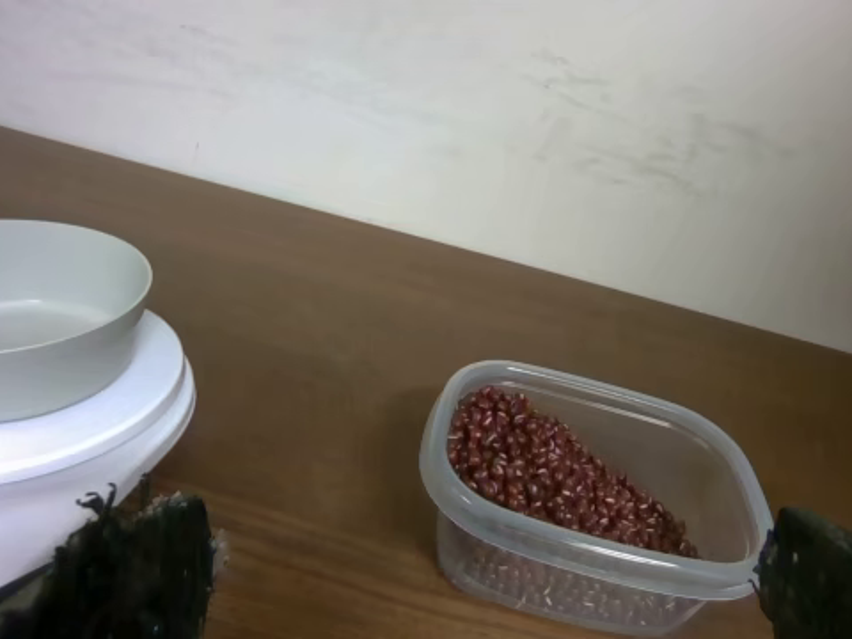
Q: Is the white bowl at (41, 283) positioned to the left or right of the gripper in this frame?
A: Left, that's it.
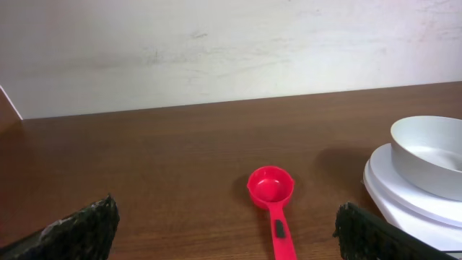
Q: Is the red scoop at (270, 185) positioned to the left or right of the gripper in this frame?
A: Right, that's it.
